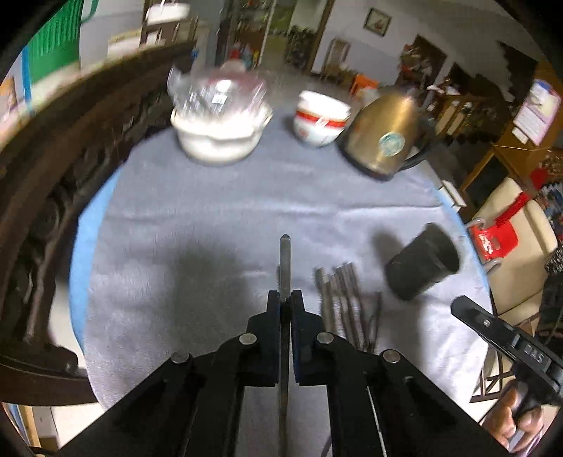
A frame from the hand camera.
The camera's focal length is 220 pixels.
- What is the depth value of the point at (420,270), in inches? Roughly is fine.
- 9 in, roughly.
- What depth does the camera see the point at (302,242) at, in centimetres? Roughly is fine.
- Depth: 31 cm.
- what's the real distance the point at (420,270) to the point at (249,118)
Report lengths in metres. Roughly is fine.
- The distance is about 0.33 m.
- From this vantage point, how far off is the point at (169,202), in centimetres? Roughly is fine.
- It's about 29 cm away.
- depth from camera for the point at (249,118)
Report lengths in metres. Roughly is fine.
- I'd estimate 0.30 m.
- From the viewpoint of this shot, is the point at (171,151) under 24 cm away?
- No.
